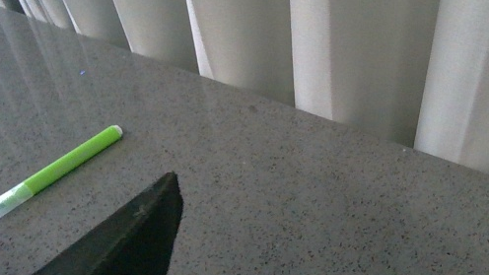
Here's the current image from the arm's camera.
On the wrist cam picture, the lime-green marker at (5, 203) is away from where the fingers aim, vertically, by 18.1 cm down.
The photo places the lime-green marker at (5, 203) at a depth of 34.1 cm.
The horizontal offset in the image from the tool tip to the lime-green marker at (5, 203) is 26.7 cm left.
